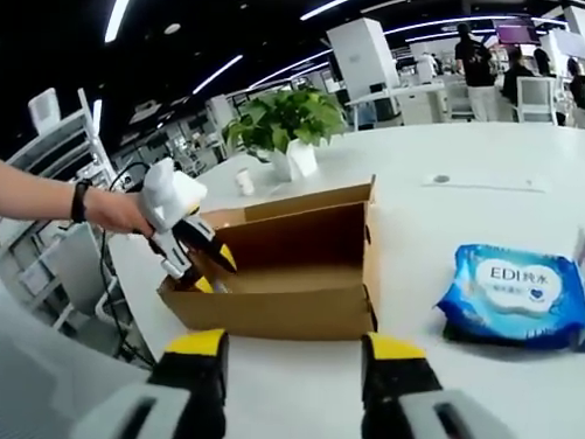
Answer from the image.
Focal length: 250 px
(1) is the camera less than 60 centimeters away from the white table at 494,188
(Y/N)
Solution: Y
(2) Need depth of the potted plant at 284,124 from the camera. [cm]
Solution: It's 67 centimeters away.
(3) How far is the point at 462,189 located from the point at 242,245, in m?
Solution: Close to 0.44 meters.
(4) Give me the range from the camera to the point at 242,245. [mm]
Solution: The depth is 419 millimeters.
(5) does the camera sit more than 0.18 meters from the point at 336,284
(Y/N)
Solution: Y
